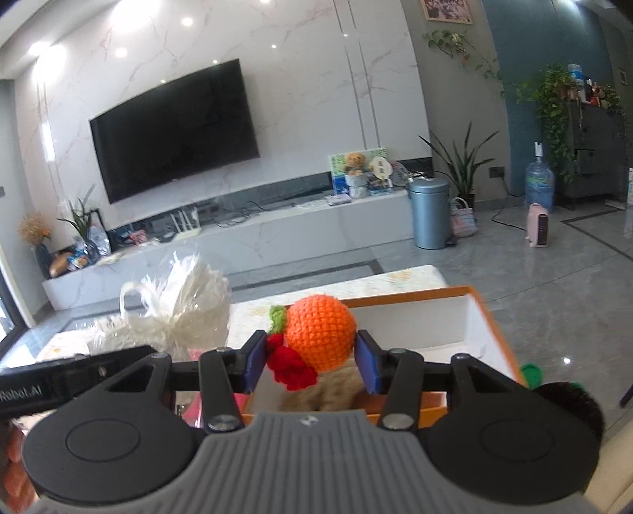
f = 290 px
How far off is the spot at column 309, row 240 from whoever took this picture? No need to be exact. 1.83 m
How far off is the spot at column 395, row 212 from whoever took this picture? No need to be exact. 1.78 m
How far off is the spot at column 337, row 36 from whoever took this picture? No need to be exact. 1.51 m
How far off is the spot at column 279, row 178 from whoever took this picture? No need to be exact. 1.90 m
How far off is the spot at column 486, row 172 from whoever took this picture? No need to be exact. 1.94 m
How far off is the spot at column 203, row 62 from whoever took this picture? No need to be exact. 1.52 m
